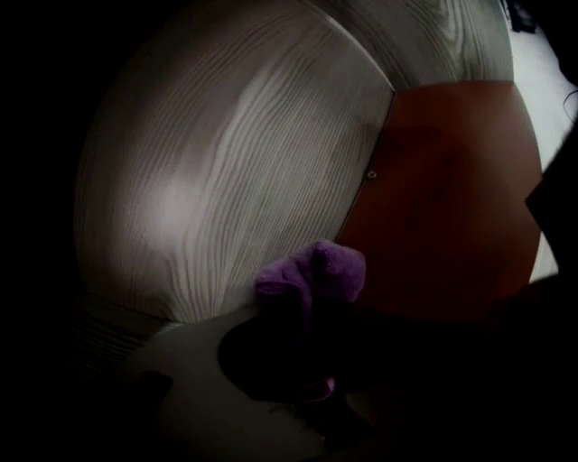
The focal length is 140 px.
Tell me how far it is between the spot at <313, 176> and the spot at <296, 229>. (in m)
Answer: roughly 0.041 meters
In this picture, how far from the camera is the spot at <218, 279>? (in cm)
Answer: roughly 8.1 centimeters
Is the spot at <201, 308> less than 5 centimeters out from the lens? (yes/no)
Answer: no
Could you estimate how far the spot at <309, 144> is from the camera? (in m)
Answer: roughly 0.089 meters
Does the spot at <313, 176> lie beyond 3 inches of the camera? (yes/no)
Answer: yes
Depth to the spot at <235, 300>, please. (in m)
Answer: roughly 0.090 meters
